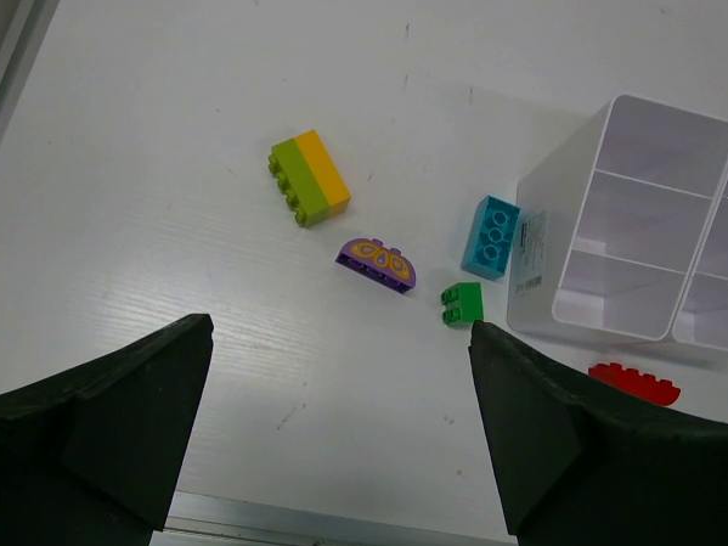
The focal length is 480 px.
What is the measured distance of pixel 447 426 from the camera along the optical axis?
14.92 inches

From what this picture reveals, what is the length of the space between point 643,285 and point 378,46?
1.016ft

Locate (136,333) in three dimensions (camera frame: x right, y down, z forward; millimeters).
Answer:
(-170, 45, 352)

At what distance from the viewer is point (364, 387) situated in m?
0.374

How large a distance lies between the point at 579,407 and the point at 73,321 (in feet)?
1.199

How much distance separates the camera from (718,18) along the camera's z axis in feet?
1.747

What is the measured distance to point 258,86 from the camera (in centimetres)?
41.3

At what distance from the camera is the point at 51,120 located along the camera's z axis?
1.227 ft

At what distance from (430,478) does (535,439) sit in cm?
30.1

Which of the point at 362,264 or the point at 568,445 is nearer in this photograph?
the point at 568,445

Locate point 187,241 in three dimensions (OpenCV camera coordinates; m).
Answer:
(-0.139, -0.025, 0.373)

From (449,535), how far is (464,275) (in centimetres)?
20.6

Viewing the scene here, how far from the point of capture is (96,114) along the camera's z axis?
15.02 inches

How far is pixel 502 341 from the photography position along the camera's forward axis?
12.1 cm

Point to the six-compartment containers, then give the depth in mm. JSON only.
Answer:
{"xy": [552, 260], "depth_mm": 348}

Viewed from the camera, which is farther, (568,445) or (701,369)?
(701,369)

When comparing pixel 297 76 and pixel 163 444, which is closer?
pixel 163 444

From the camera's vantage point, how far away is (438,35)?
459 mm
